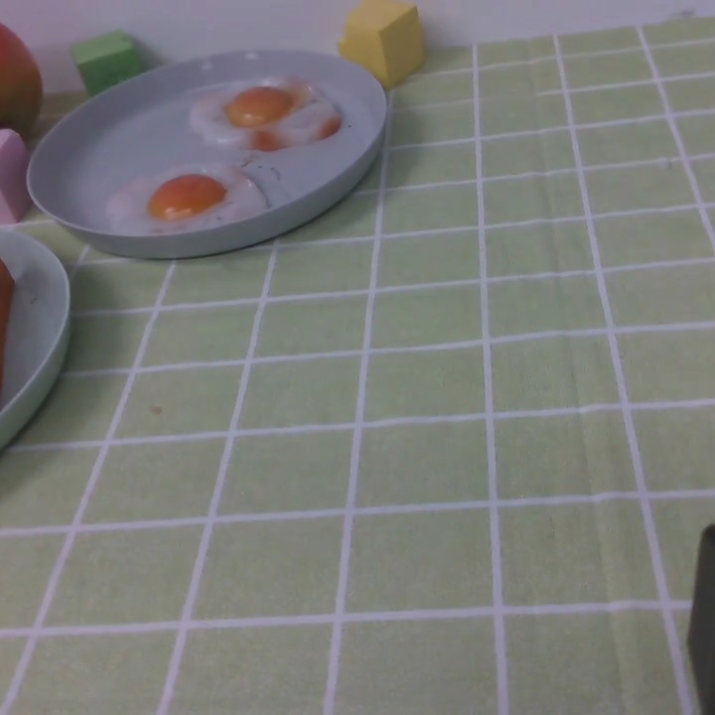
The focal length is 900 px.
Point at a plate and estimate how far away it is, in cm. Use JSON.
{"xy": [123, 140], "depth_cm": 50.6}
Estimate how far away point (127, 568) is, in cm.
29.5
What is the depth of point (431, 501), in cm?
29.7
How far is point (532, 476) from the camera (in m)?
0.300
